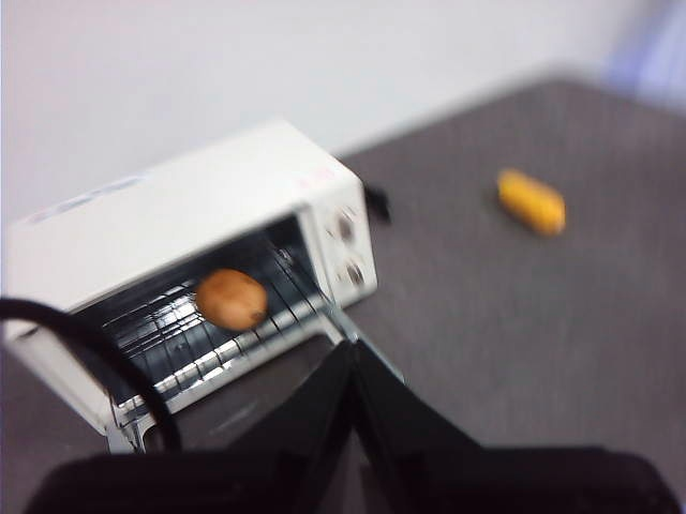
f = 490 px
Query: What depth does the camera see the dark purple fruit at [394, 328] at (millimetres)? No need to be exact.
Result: This photo doesn't show any dark purple fruit.
Query: Point [166, 16] — depth (millimetres)? No need to be exact.
Result: Around 723 millimetres.
